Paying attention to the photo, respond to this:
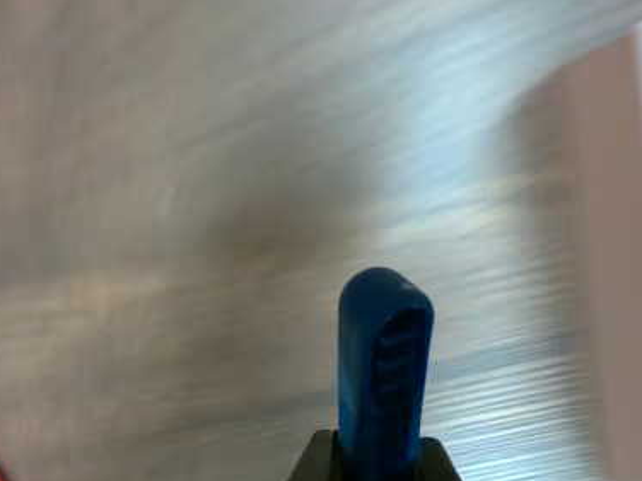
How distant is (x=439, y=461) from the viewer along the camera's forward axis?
7.9 centimetres

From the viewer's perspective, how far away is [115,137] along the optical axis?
24.5 centimetres

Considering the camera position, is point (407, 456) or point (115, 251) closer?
point (407, 456)

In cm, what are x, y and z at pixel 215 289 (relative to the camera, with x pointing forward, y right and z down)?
(24.8, -4.5, 2.2)

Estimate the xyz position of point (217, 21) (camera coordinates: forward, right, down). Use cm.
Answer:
(23.8, -4.2, -9.1)

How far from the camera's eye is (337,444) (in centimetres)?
8.5

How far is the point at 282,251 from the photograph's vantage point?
24.4 cm

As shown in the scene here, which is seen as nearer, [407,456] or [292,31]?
[407,456]

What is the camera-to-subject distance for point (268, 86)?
0.239 metres

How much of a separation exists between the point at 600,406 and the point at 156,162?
0.225 m

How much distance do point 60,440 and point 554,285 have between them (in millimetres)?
234

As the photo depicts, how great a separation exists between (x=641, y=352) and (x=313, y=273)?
15.2 centimetres

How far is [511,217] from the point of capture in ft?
0.772

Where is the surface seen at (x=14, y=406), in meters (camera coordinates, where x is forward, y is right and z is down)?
(0.260, -0.138, 0.076)

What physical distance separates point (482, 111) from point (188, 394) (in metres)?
0.180

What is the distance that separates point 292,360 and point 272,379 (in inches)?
0.51

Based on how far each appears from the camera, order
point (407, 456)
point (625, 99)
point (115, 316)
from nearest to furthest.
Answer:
point (407, 456) < point (625, 99) < point (115, 316)

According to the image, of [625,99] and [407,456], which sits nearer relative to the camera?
[407,456]

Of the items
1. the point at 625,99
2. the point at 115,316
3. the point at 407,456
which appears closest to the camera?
the point at 407,456

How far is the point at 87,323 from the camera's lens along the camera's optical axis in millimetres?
254

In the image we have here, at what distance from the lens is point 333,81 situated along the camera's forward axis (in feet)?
0.775

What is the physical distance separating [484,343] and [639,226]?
8.6cm

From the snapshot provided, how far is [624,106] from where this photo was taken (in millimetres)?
226
